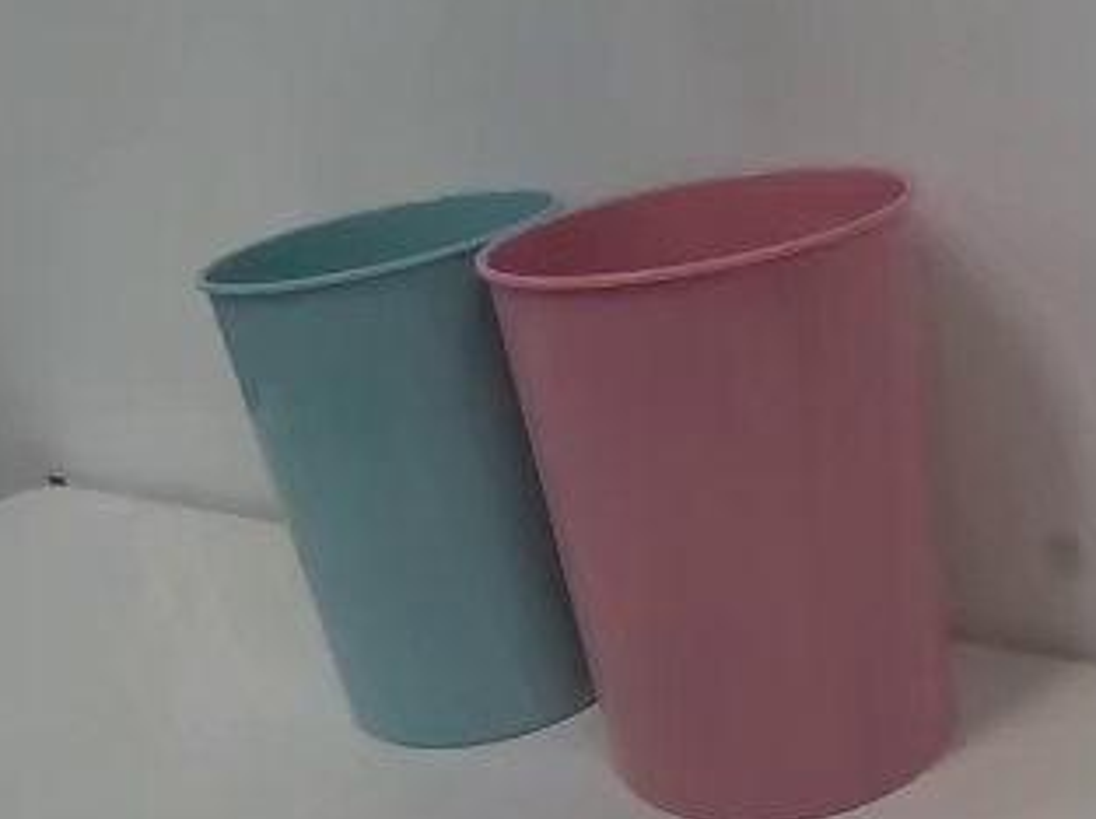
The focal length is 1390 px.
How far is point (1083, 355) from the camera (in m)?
0.542
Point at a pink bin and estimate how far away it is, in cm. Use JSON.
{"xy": [737, 512], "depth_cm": 47.7}
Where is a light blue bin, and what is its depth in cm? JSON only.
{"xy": [411, 477], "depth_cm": 56.9}
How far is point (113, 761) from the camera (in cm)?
67.0
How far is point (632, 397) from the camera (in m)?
0.463
